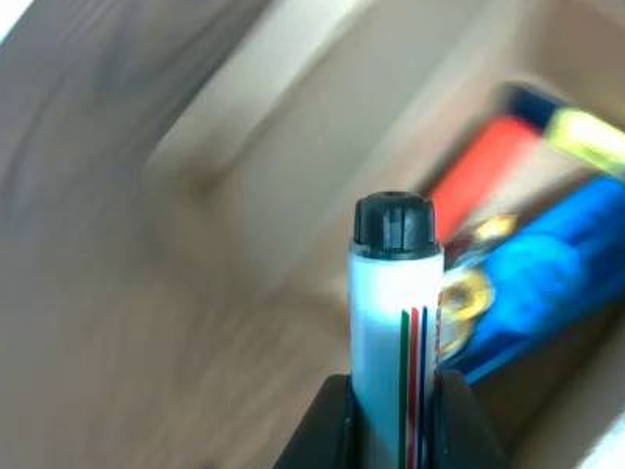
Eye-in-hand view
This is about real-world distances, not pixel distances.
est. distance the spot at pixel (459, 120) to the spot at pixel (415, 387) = 211 mm
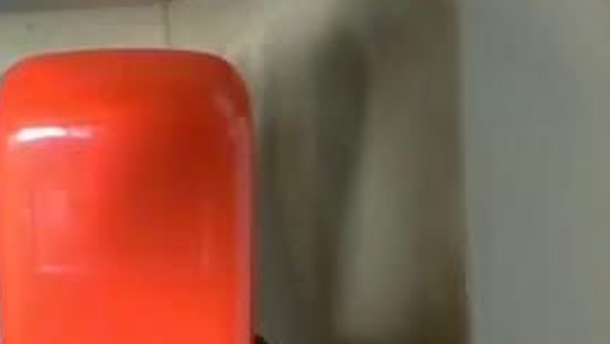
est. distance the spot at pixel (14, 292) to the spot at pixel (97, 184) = 11 mm
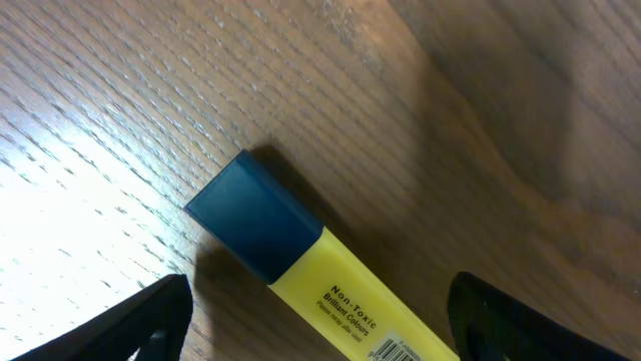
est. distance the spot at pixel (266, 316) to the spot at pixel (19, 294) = 75 mm
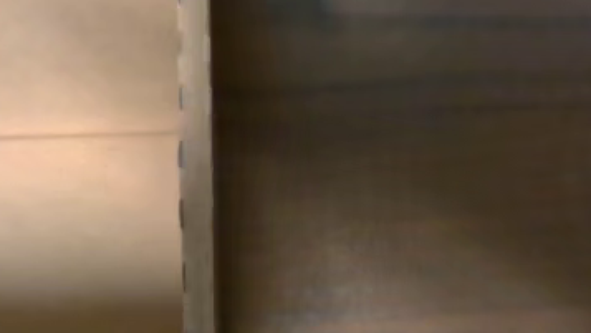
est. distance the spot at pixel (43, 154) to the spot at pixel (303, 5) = 115 mm
